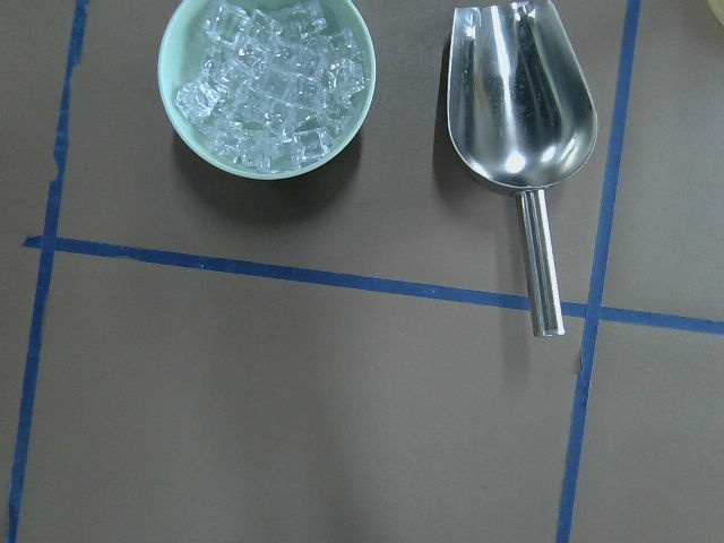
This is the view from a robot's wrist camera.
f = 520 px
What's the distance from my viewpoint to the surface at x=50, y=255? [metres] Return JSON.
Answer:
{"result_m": 0.381}
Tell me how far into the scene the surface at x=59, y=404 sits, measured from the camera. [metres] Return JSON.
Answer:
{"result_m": 0.381}
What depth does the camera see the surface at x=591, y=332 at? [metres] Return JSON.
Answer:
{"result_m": 0.386}
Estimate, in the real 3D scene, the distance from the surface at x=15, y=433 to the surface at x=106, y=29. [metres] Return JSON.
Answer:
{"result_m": 0.303}
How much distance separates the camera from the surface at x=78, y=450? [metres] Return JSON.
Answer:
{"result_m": 0.381}
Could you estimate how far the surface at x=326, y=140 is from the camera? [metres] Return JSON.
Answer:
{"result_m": 0.337}
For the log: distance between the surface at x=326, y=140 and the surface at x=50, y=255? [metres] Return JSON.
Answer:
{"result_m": 0.221}
